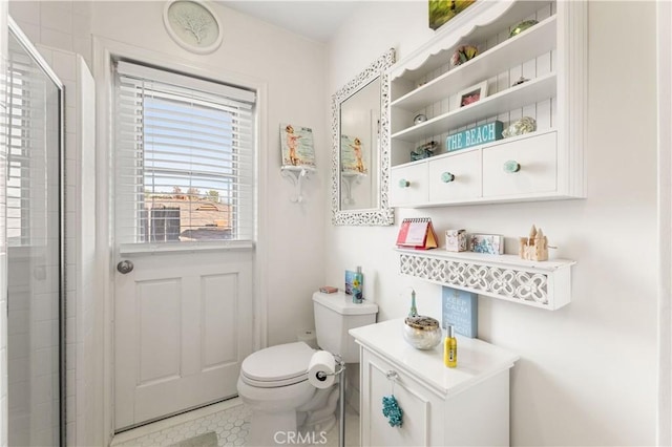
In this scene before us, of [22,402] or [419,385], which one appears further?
[22,402]

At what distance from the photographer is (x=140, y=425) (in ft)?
5.13

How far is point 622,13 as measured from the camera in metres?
0.72

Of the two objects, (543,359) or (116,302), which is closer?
(543,359)

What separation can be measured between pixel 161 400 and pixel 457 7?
236 cm

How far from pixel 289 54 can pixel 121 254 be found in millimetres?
1604

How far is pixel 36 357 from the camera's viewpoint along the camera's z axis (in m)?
1.11

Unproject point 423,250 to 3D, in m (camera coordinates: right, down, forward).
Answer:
(0.35, 0.11, 1.13)

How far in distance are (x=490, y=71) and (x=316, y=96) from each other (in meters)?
1.28

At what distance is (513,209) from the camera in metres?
0.95

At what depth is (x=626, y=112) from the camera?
0.71 meters

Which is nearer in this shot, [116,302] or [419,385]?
[419,385]

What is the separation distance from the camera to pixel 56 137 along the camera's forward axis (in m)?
1.19

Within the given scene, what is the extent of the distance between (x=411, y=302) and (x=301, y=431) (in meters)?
0.91

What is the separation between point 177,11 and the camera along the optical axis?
160 centimetres

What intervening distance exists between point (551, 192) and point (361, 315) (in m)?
1.03

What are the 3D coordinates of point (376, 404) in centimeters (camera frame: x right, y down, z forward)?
(15, 67, 105)

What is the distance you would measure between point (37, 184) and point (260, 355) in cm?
120

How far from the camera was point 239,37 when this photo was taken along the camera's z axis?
5.79 feet

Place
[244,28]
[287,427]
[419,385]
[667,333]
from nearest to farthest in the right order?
[667,333] < [419,385] < [287,427] < [244,28]

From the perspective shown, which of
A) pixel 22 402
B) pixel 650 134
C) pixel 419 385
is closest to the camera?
pixel 650 134

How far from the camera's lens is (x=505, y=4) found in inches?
33.5

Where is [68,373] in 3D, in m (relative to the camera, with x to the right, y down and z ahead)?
(-1.15, 0.65, 1.23)
